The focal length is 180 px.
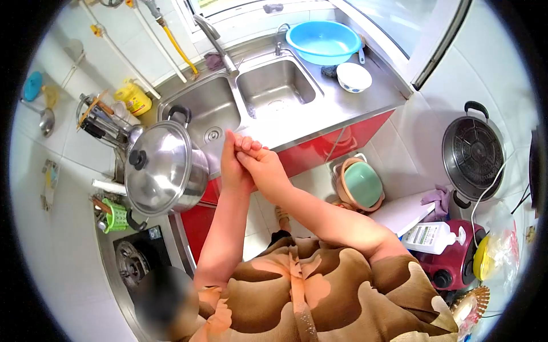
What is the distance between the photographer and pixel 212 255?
0.880 feet

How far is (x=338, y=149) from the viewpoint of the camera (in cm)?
127.6

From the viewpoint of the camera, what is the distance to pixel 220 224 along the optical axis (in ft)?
0.978

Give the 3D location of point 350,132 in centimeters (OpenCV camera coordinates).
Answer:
(54.8, -28.1, 123.0)

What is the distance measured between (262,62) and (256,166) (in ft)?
2.248

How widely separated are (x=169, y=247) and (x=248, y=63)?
88.2cm

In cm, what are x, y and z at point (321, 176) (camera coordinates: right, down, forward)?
(31.6, 5.1, 126.6)

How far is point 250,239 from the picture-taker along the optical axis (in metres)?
1.119

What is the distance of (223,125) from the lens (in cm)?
93.6

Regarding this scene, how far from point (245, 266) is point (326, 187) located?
1146 millimetres

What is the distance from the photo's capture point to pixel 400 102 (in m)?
0.657

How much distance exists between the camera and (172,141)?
0.423 meters

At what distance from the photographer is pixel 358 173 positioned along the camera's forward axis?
1144 mm

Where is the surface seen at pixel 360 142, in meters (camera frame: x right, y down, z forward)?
(0.622, -0.203, 1.215)

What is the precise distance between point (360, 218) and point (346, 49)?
78.7cm

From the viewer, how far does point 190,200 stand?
1.471 feet

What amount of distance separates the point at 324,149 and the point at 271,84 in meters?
0.644

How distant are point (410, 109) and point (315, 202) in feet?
2.363
